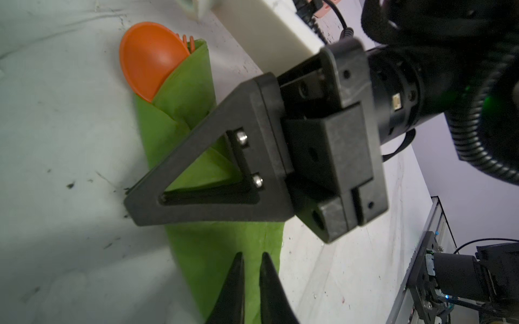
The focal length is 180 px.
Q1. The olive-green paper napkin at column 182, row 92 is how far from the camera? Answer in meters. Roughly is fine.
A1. I'd estimate 0.11 m.

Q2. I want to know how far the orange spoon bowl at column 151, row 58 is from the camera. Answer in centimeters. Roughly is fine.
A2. I'd say 11 cm.

